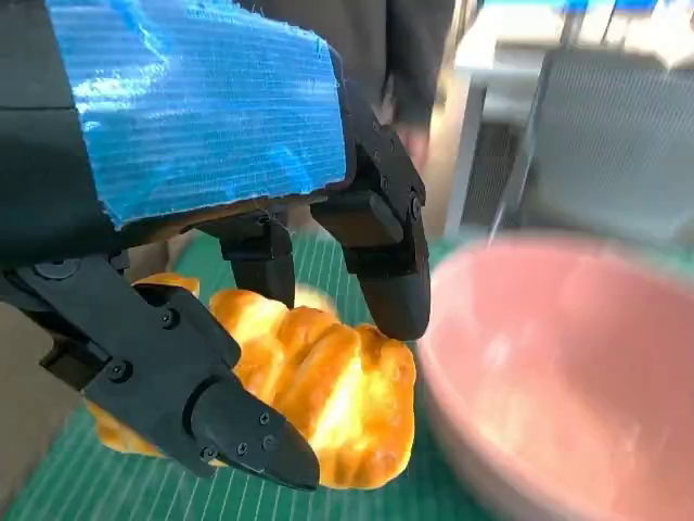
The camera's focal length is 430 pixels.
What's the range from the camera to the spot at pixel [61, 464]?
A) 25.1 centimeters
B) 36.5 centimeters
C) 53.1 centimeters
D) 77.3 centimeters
A) 25.1 centimeters
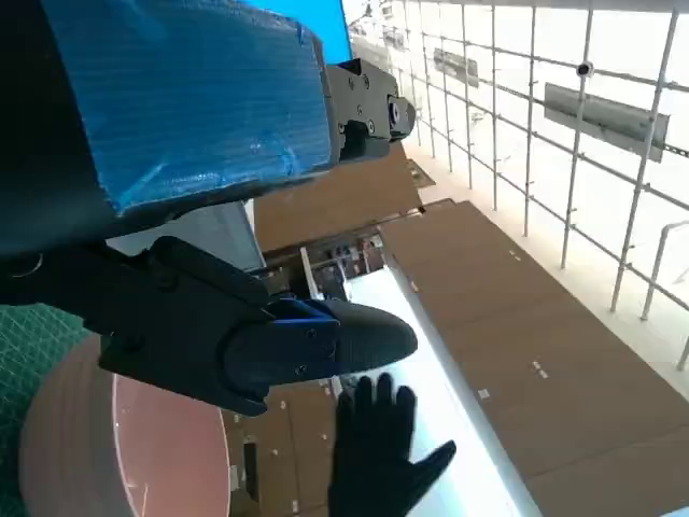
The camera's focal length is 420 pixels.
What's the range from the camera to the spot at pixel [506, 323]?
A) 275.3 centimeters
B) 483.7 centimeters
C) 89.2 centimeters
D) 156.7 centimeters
A) 275.3 centimeters
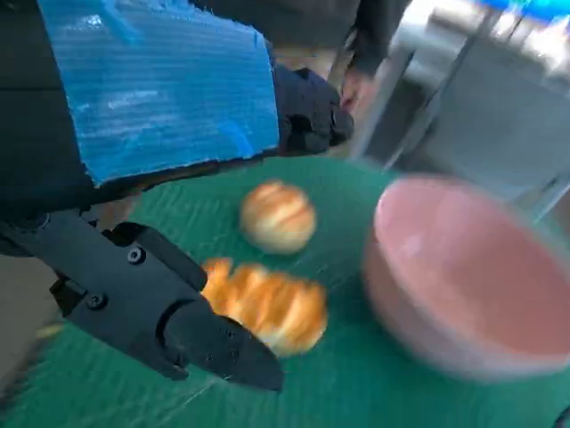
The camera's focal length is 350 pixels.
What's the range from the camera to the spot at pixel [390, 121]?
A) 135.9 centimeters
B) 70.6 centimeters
A) 135.9 centimeters
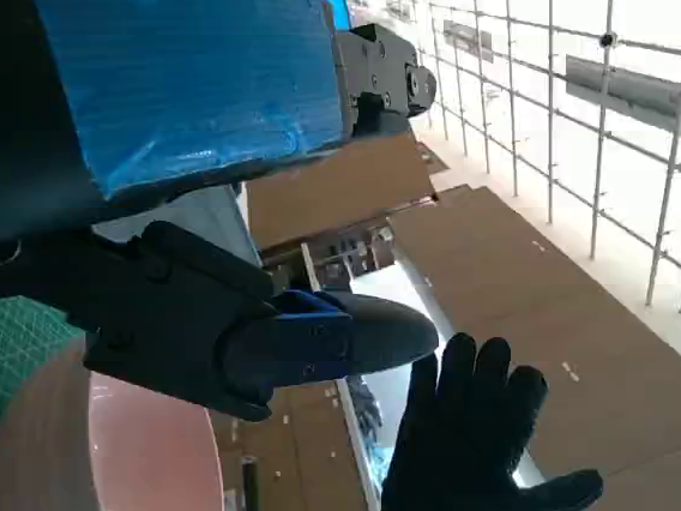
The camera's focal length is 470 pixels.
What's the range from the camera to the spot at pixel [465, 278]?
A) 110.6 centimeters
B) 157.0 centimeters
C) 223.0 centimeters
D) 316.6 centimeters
D) 316.6 centimeters
